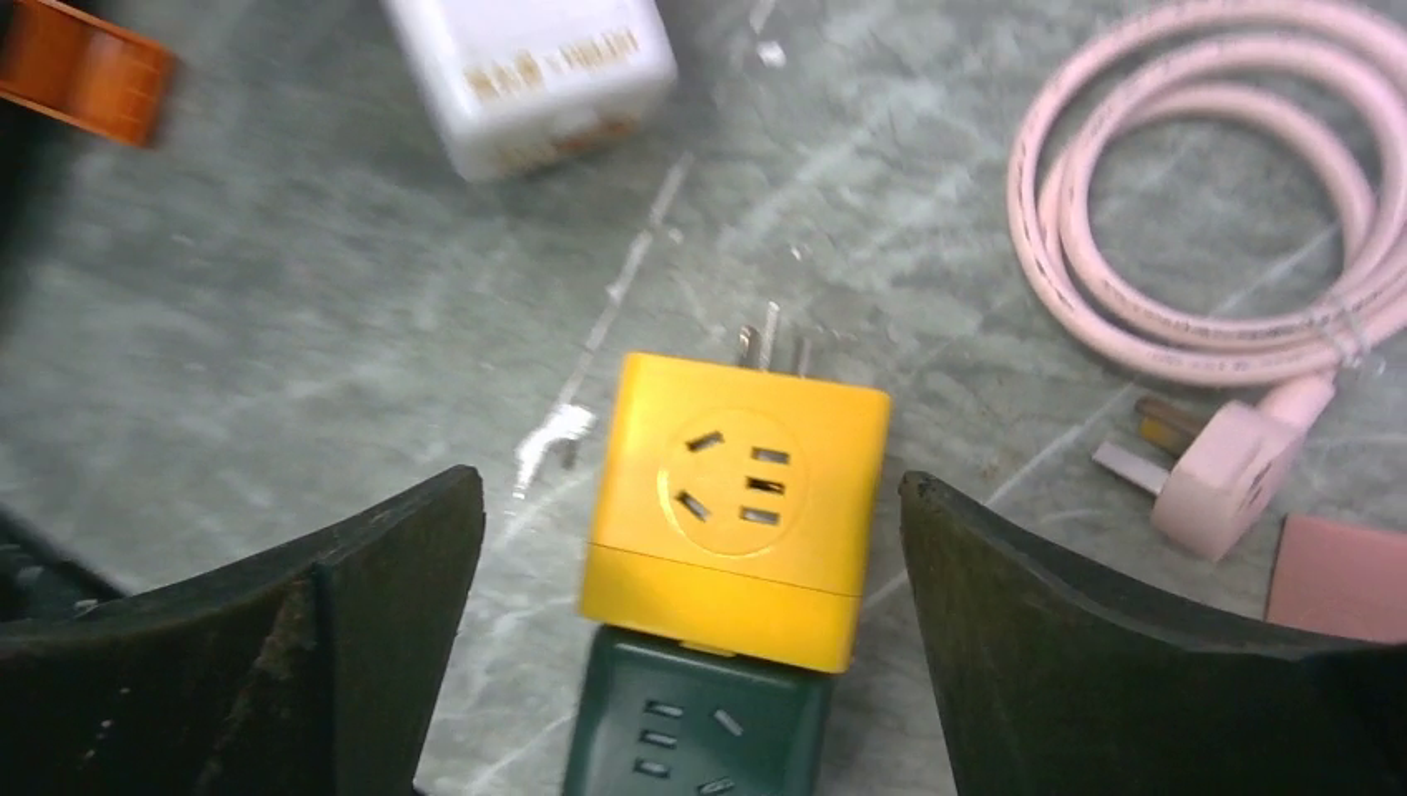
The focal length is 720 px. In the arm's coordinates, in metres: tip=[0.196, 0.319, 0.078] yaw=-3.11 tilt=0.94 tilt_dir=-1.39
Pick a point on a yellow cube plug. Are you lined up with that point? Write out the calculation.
Yellow cube plug: at (739, 516)
Going straight down, the gripper lands at: (692, 483)
Error right in the picture ≈ 0.010 m
Error up in the picture ≈ -0.006 m
Picture right, in the arm's axes = (cos(yaw), sin(yaw)) = (cos(-3.11), sin(-3.11)) = (-1.000, -0.032)
Picture up, in the arm's axes = (-sin(yaw), cos(yaw)) = (0.032, -1.000)
Move = error right × picture right + error up × picture up = 0.010 × (-1.000, -0.032) + (-0.006) × (0.032, -1.000) = (-0.010, 0.006) m
New position = tip + move = (0.196, 0.319) + (-0.010, 0.006) = (0.186, 0.325) m
Distance to move = √((-0.010)² + 0.006²) = 0.012 m
Lined up (within 0.02 m)? 0.012 < 0.02, so yes
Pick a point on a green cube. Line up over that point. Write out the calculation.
Green cube: at (697, 730)
Going straight down, the gripper lands at: (692, 483)
Error right in the picture ≈ 0.000 m
Error up in the picture ≈ -0.053 m
Picture right, in the arm's axes = (cos(yaw), sin(yaw)) = (cos(-3.11), sin(-3.11)) = (-1.000, -0.032)
Picture up, in the arm's axes = (-sin(yaw), cos(yaw)) = (0.032, -1.000)
Move = error right × picture right + error up × picture up = 0.000 × (-1.000, -0.032) + (-0.053) × (0.032, -1.000) = (-0.002, 0.053) m
New position = tip + move = (0.196, 0.319) + (-0.002, 0.053) = (0.194, 0.372) m
Distance to move = √((-0.002)² + 0.053²) = 0.053 m
Lined up already (within 0.02 m)? 0.053 ≥ 0.02, so no
